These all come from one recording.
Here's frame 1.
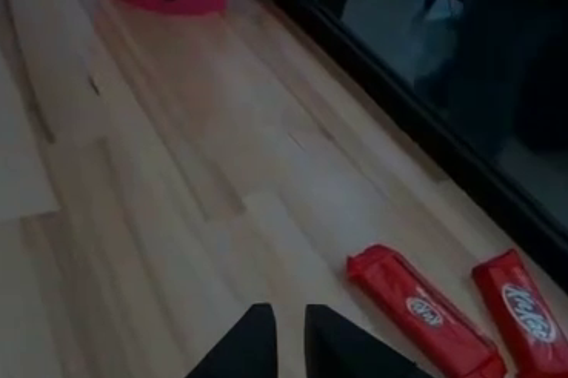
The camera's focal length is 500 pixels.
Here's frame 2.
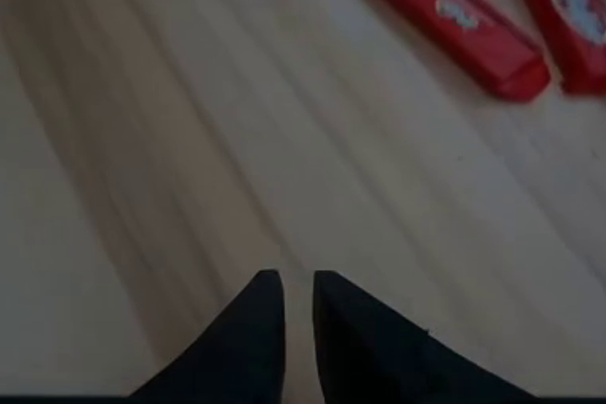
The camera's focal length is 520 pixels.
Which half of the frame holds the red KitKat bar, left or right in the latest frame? right
